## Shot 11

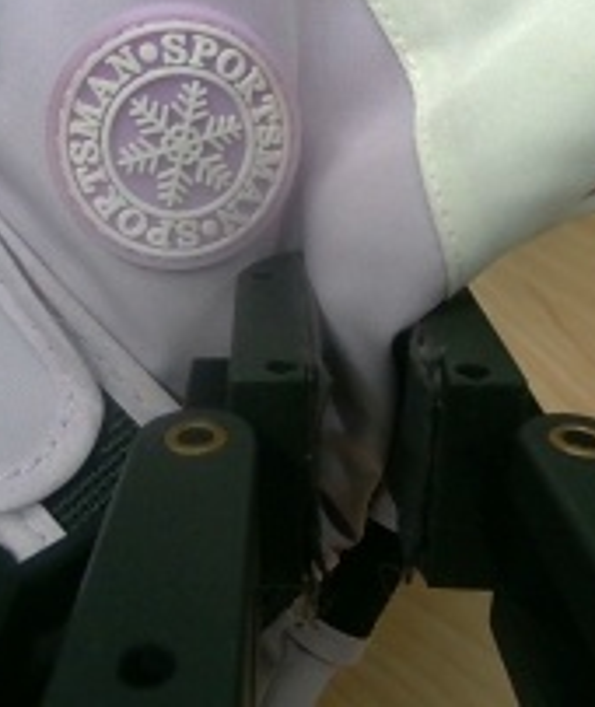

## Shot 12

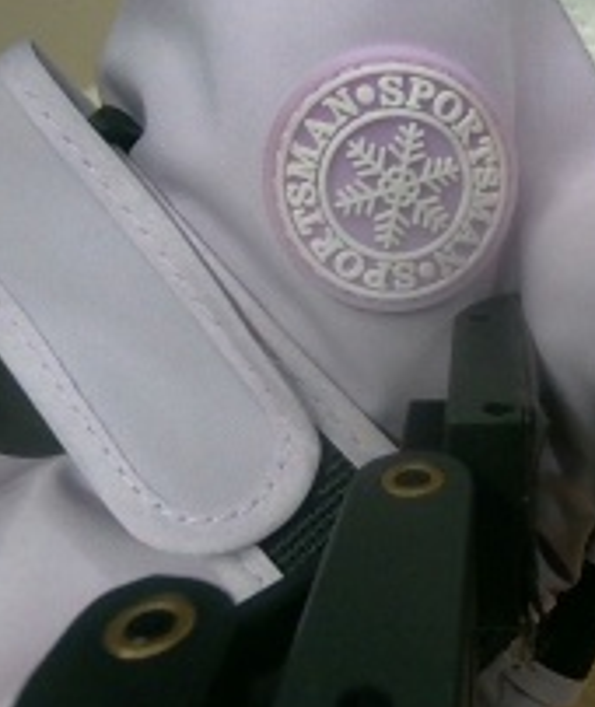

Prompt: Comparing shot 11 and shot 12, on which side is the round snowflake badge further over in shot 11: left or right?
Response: left

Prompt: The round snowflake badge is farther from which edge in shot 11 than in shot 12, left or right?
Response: right

